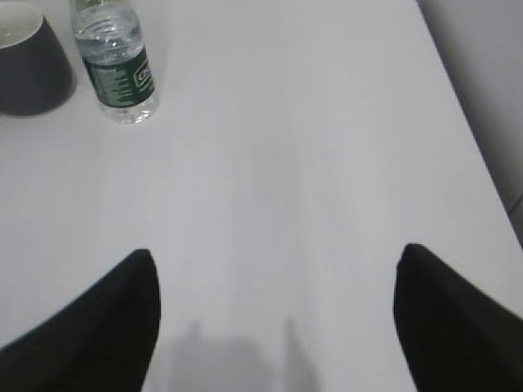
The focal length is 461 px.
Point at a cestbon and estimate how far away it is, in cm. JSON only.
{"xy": [111, 59], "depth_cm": 40.4}
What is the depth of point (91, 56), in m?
0.398
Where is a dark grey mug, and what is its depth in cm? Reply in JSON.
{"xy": [18, 59], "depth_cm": 40.2}
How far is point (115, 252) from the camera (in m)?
0.386
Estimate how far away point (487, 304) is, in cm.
8.9
